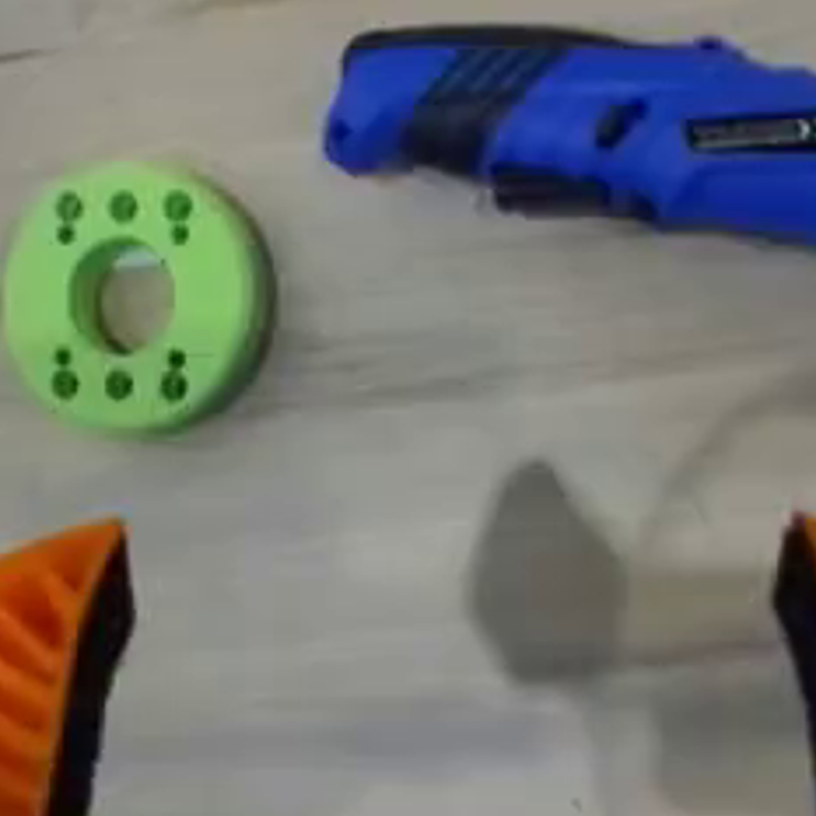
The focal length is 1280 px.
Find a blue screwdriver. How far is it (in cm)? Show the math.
Pixel: (660, 131)
Edge pixels: (722, 229), (744, 52)
Span in the image = √((744 - 722)² + (229 - 52)²) = 178 px
Physical span ≈ 5.0 cm
Distance from the camera = focal length · physical span / span in the image = 1280 · 5.0 / 178 = 36.0 cm
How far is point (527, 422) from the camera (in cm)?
40.2
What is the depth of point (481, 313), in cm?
40.5
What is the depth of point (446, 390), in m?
0.408
